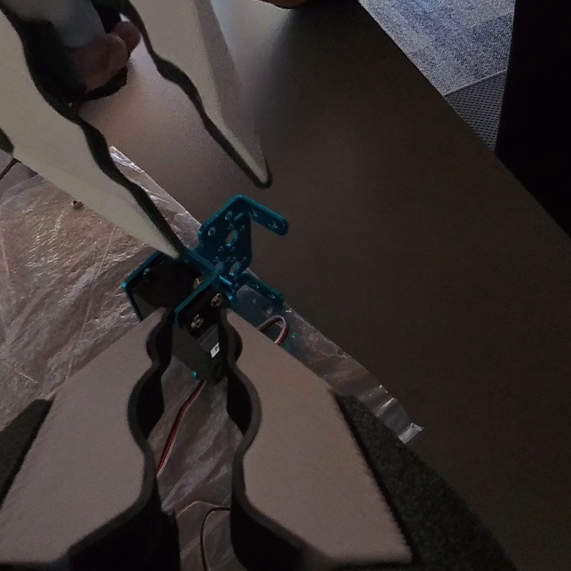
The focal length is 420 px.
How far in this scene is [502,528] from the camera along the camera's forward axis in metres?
0.146

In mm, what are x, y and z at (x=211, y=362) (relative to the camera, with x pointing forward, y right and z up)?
(164, -31, -32)

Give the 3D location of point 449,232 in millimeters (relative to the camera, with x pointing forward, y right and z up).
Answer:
(231, 74, 21)

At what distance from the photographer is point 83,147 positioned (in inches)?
5.25

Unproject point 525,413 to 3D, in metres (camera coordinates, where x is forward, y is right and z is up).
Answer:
(0.170, 0.085, -0.050)

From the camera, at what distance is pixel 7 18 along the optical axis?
127 mm

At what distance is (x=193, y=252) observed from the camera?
158 mm

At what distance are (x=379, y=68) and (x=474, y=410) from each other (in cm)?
24.7

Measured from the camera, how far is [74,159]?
0.133m

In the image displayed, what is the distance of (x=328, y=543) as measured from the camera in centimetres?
6.2

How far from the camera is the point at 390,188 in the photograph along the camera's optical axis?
25.6cm

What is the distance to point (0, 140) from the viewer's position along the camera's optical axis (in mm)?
130

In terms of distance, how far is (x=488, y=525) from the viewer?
0.481 feet
